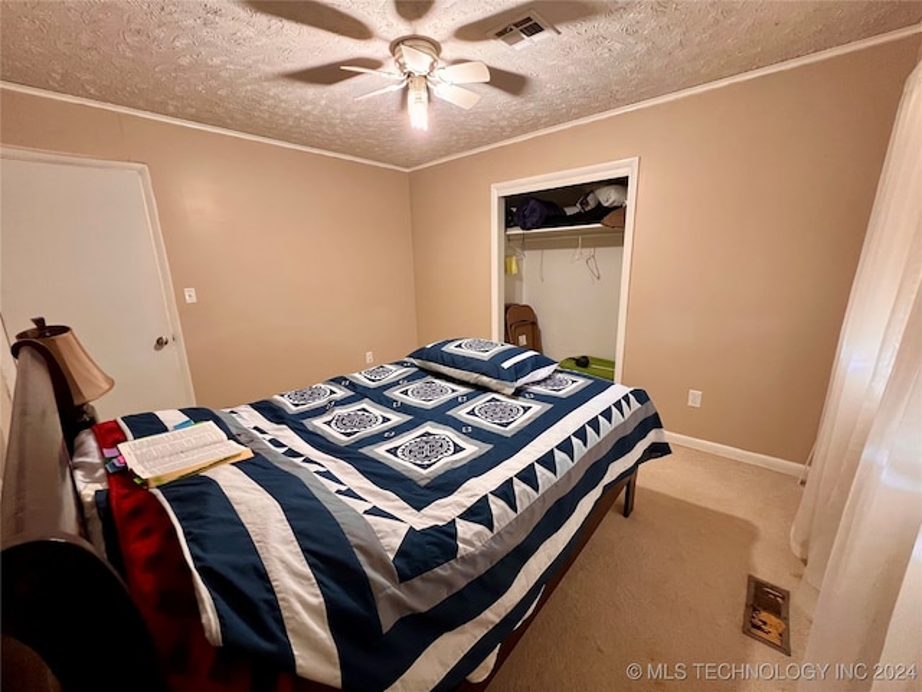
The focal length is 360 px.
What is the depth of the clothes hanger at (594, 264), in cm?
347.5
